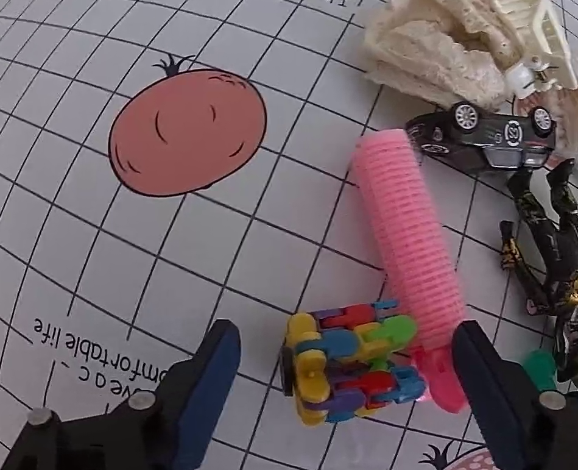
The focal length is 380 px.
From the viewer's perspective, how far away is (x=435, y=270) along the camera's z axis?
4.91 inches

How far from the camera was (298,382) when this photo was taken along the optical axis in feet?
0.344

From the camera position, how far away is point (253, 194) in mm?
152

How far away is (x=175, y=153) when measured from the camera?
0.502 ft

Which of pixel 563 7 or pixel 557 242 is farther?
pixel 563 7

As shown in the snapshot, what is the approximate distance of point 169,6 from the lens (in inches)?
6.73

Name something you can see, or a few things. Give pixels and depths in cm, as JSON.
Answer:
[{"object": "pink hair roller", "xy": [406, 231], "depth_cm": 12.8}, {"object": "worktop", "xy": [41, 103], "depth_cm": 15.4}, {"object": "multicoloured interlocking-block toy", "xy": [351, 363], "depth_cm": 10.9}]

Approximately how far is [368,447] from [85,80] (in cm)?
21.3

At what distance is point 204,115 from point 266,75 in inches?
1.37

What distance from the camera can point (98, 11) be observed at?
168mm

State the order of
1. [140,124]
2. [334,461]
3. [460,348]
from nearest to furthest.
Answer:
[460,348]
[334,461]
[140,124]

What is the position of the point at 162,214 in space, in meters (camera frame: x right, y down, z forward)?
(-0.052, -0.008, 0.147)

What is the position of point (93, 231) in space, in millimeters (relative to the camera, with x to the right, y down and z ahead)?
(-83, -1, 144)

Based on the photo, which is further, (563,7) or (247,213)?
(563,7)

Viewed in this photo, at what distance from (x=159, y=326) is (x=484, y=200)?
0.153m

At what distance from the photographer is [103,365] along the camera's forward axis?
0.133 meters

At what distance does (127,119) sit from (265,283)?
3.82 inches

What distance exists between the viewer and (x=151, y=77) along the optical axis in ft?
0.527
